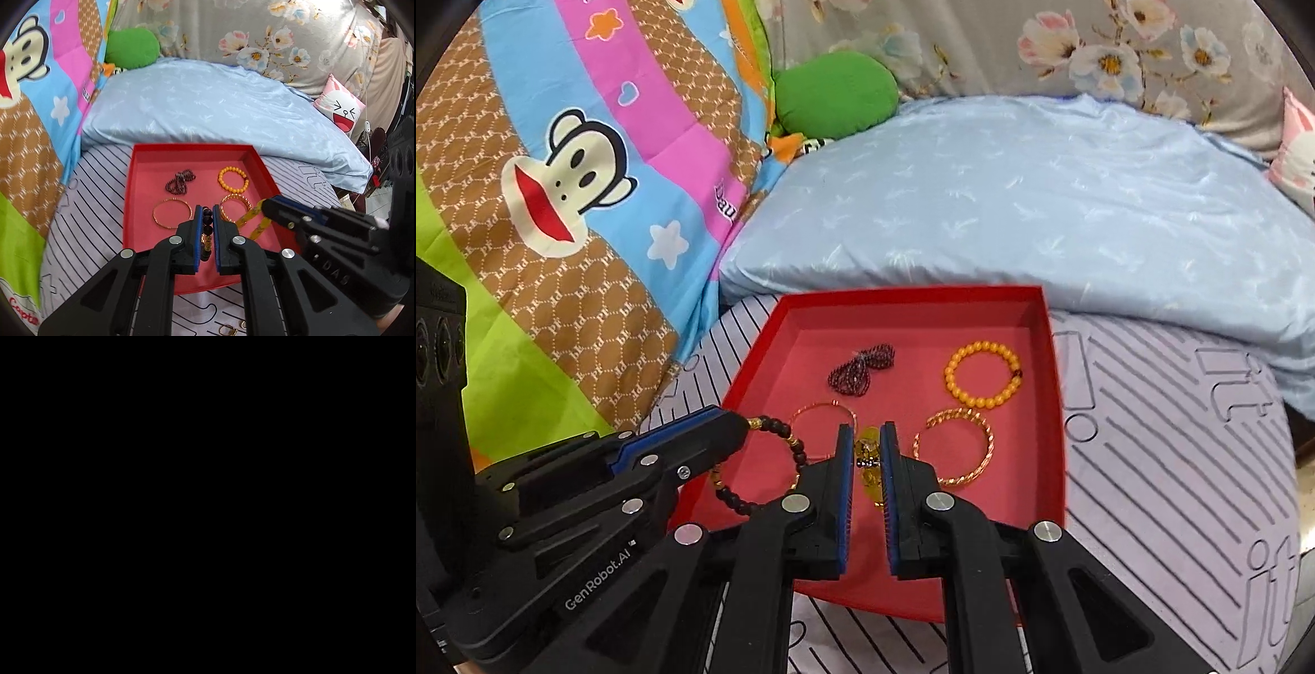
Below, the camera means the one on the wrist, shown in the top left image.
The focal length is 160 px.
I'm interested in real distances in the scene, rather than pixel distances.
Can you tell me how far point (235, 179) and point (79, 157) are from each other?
1.163 feet

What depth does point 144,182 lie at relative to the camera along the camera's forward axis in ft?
0.874

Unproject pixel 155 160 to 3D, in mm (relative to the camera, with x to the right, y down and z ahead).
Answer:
(-100, -14, 298)

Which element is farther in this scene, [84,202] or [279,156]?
[279,156]

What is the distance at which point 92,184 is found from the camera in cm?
23.6

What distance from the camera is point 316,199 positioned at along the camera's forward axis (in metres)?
0.316

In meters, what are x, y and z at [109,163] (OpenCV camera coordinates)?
(-0.198, -0.009, 0.279)

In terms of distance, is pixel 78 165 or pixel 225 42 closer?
pixel 78 165

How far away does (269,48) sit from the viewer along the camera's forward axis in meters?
0.760

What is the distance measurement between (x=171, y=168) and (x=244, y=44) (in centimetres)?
95.1

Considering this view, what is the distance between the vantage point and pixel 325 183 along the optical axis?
0.370 meters

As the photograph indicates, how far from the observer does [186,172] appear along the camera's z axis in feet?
0.950

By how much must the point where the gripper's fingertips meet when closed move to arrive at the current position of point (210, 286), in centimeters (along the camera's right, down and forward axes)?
(0.5, 12.3, 3.7)

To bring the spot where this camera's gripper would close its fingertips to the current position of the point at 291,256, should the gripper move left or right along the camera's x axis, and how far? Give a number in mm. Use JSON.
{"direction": "right", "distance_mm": 41}

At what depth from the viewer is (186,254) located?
7.2cm

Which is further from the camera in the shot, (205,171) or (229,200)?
(205,171)

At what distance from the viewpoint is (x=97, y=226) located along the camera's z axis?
19.1cm

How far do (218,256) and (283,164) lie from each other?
0.368 metres

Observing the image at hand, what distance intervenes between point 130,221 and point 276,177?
1.006ft

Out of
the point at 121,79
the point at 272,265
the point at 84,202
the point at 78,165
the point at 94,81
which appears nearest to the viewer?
the point at 272,265

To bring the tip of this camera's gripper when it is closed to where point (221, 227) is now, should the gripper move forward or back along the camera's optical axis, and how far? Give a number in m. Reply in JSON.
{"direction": "back", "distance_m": 0.040}

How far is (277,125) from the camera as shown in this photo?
462mm

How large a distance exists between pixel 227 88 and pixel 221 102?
0.188 meters

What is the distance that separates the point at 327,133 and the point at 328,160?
10.31 inches

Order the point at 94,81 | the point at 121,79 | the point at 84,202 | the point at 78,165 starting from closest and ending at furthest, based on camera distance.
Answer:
1. the point at 84,202
2. the point at 78,165
3. the point at 94,81
4. the point at 121,79

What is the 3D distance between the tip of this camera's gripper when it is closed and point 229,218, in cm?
13.3

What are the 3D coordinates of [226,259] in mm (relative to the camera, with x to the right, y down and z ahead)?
(10, 44, 68)
